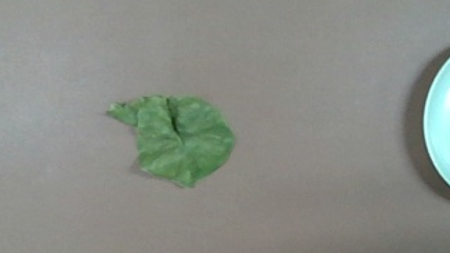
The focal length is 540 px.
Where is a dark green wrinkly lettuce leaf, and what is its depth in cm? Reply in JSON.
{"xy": [178, 137], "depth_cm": 60.5}
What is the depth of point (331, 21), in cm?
60.6
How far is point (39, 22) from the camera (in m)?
0.603
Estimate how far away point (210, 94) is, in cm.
61.4
